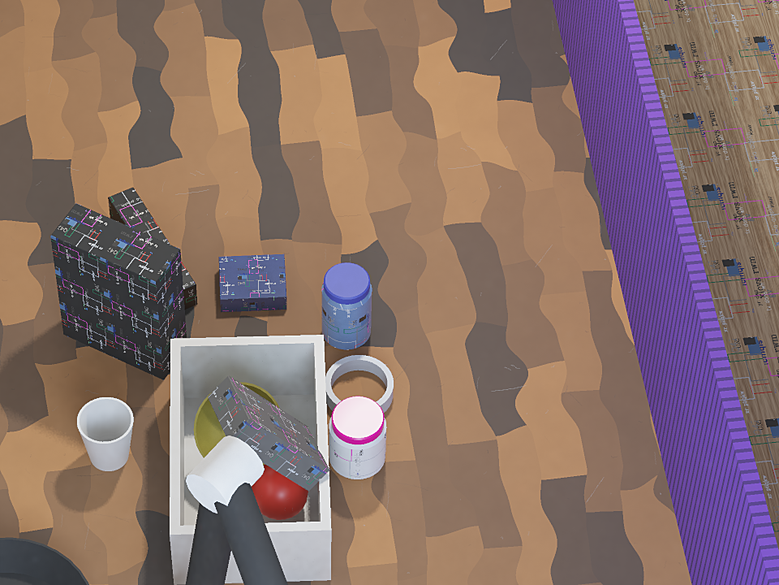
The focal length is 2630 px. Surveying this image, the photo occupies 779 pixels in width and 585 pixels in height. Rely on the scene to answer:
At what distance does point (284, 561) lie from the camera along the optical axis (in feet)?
10.89

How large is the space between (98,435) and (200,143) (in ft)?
1.75

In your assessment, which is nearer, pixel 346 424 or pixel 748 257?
pixel 346 424

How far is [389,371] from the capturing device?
3530 mm

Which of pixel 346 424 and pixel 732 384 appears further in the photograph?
pixel 346 424

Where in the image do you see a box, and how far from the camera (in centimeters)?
[118,289], 342.7 centimeters

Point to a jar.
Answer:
[357, 438]

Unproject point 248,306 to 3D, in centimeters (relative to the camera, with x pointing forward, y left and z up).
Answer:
(360.7, 19.3, -1.9)

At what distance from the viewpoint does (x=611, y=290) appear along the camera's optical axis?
365.0cm

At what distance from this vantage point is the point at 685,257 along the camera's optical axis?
10.554 feet

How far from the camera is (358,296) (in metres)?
3.49

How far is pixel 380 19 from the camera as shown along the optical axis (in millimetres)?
3951

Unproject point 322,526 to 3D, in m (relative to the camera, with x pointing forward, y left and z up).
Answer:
(3.267, 0.083, -0.290)

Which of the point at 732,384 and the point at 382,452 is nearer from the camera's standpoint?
the point at 732,384

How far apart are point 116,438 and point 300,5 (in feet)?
2.71

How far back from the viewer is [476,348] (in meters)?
3.58

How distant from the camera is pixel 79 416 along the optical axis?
134.14 inches

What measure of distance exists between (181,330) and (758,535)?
91.4cm

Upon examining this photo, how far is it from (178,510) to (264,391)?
0.696ft
